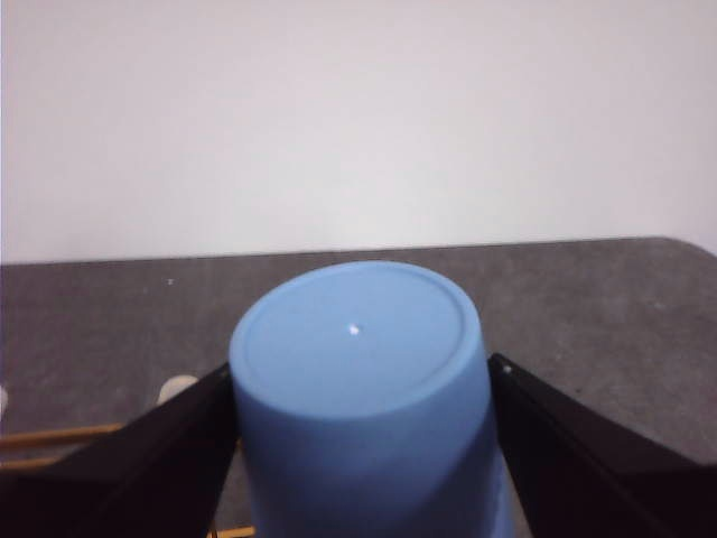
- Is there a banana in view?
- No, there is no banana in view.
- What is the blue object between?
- Two dark gripper fingers.
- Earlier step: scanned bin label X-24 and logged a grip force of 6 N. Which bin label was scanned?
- X-24
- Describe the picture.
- A blue, cup-like object with a flat round top is held between two dark gripper fingers, with thin orange-brown bars at the left, a dark grey surface and a pale wall behind.
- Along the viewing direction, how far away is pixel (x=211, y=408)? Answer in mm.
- 106 mm
